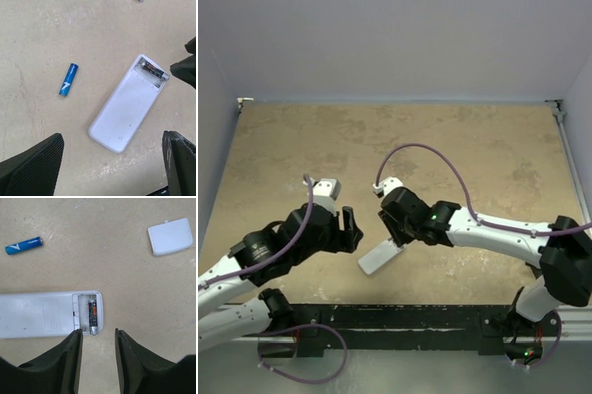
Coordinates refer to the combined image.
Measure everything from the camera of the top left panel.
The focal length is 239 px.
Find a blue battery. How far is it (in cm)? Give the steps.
Location: (69, 79)
Edge pixels: (62, 95), (75, 63)
Span in pixels = sqrt((75 - 62)^2 + (95 - 63)^2) = 35 px
Actual span: about 4.3 cm
Depth = focal length * actual span / span in pixels = 239 * 4.3 / 35 = 29.4 cm
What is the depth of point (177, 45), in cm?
36.0
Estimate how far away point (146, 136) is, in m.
0.338
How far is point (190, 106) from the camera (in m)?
0.363
